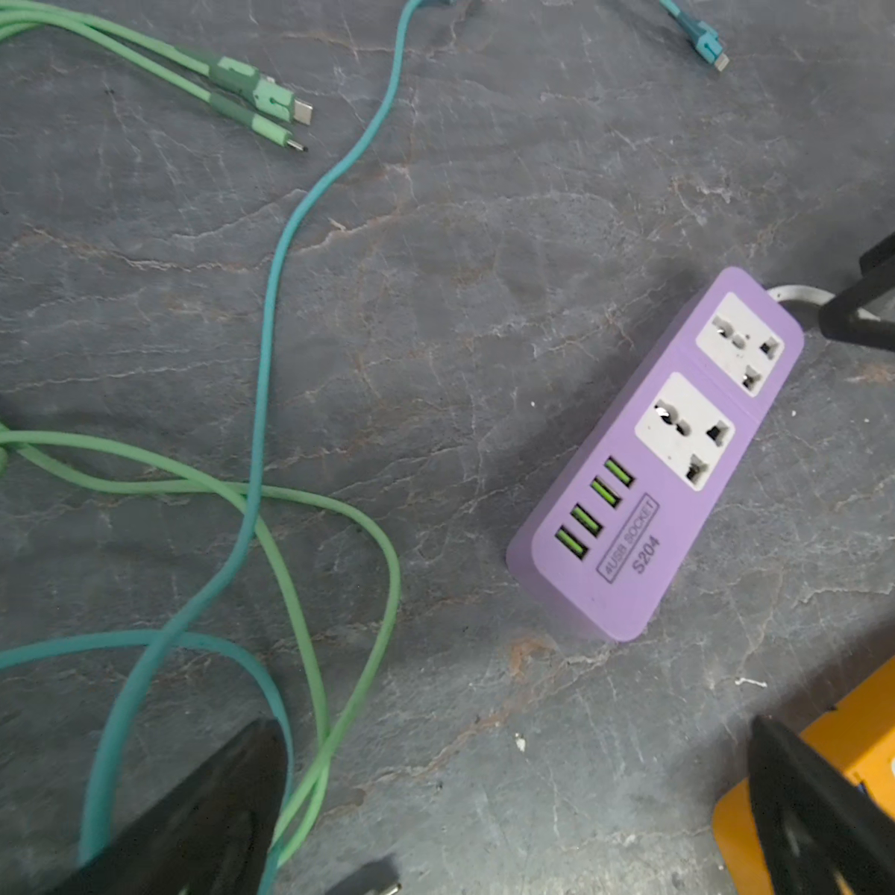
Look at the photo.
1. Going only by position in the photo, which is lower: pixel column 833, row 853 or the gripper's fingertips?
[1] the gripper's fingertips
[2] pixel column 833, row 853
2
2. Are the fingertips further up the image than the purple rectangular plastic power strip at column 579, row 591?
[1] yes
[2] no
2
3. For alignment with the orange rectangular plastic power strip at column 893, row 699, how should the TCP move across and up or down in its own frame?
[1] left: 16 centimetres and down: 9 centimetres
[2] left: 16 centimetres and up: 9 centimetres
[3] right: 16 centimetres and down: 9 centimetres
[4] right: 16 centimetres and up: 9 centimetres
3
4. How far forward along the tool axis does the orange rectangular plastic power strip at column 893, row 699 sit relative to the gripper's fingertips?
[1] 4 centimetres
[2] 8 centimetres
2
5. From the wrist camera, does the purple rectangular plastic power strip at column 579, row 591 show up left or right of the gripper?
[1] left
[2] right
2
